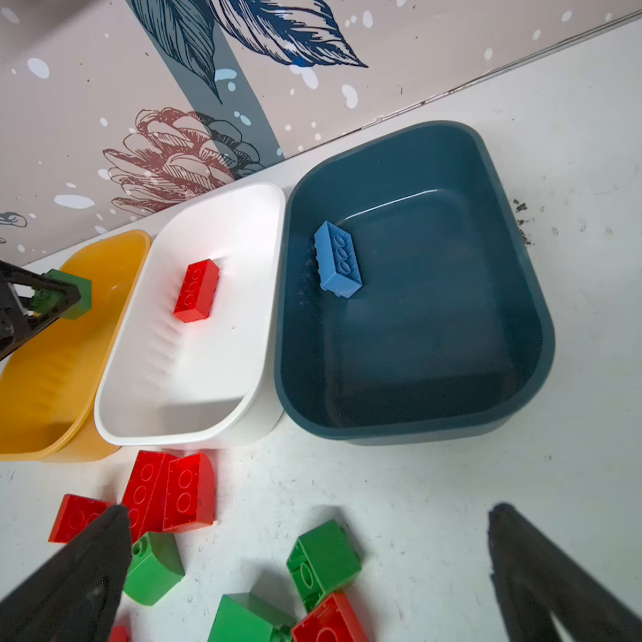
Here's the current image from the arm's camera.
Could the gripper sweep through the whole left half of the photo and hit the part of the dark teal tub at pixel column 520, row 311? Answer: no
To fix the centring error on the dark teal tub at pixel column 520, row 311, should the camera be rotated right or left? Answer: right
